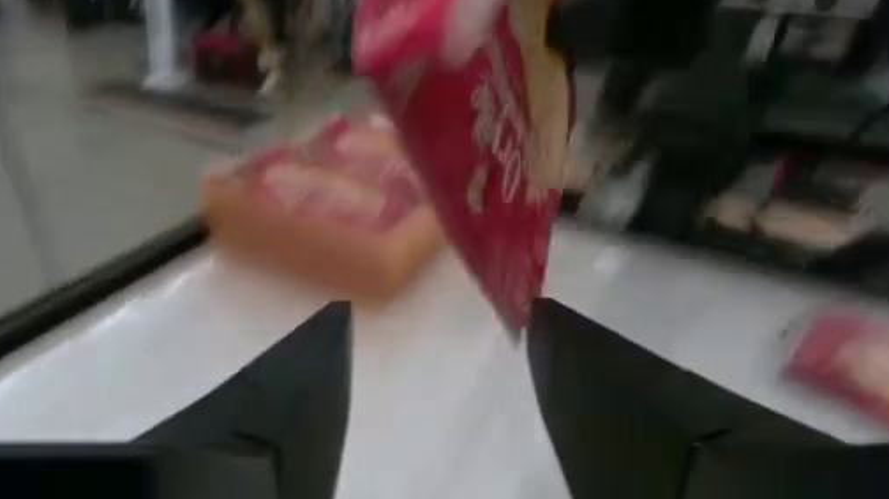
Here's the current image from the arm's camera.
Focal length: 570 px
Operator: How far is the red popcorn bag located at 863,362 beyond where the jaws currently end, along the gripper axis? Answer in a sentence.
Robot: The forward distance from the fingertips along the tool axis to the red popcorn bag located at 863,362 is 0.234 m.
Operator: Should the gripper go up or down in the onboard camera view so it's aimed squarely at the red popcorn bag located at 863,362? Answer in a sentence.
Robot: Going by the hand-eye camera, the hand must shift toward the red popcorn bag located at 863,362 down.
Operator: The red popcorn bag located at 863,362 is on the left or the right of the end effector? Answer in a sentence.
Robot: With respect to the fingers, the red popcorn bag located at 863,362 is located on the right.
